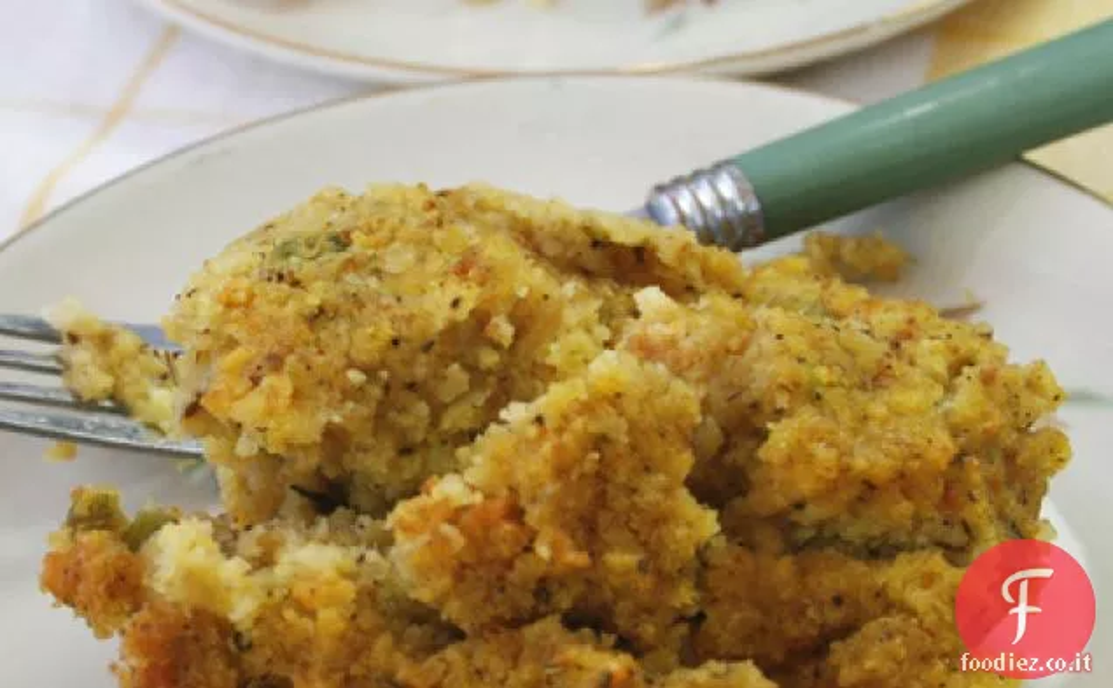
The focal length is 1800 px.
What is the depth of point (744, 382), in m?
0.208
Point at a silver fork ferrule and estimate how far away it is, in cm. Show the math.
Pixel: (711, 207)
Endpoints: (650, 193), (762, 219)
Size in pixels = √((762 − 650)² + (219 − 193)²) = 115 px
True size ≈ 1.8 cm
Distance from the camera = focal length × true size ÷ size in pixels = 1800 × 1.8 ÷ 115 = 28.2 cm
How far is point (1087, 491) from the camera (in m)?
0.248
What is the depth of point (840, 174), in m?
0.281
